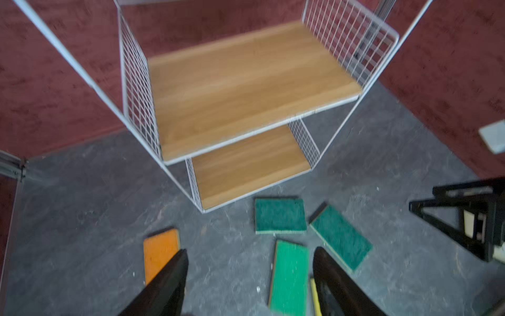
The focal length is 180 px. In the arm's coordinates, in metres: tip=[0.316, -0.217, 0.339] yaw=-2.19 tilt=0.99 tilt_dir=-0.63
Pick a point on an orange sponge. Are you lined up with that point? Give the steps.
Orange sponge: at (162, 246)
Where the gripper would land, going straight down: (247, 265)
Error right in the image ≈ -0.179 m
Error up in the image ≈ 0.034 m
Image right, in the arm's axes = (cos(yaw), sin(yaw)) = (cos(-2.19), sin(-2.19)) = (-0.580, -0.814)
Image up, in the arm's axes = (-sin(yaw), cos(yaw)) = (0.814, -0.580)
Move = error right × image right + error up × image up = -0.179 × (-0.580, -0.814) + 0.034 × (0.814, -0.580) = (0.131, 0.126) m
Goal = tip + move = (0.316, -0.217) + (0.131, 0.126) = (0.447, -0.091) m
Distance to move = √(0.131² + 0.126²) = 0.182 m
Lined up (within 0.02 m)? 0.182 ≥ 0.02, so no
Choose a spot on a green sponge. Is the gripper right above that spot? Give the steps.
Green sponge: at (351, 247)
Where the gripper would land, going straight down: (247, 265)
Error right in the image ≈ 0.223 m
Error up in the image ≈ 0.029 m
Image right, in the arm's axes = (cos(yaw), sin(yaw)) = (cos(-2.19), sin(-2.19)) = (-0.580, -0.814)
Image up, in the arm's axes = (-sin(yaw), cos(yaw)) = (0.814, -0.580)
Move = error right × image right + error up × image up = 0.223 × (-0.580, -0.814) + 0.029 × (0.814, -0.580) = (-0.106, -0.198) m
Goal = tip + move = (0.316, -0.217) + (-0.106, -0.198) = (0.210, -0.415) m
Distance to move = √((-0.106)² + (-0.198)²) = 0.225 m
Lined up (within 0.02 m)? 0.225 ≥ 0.02, so no
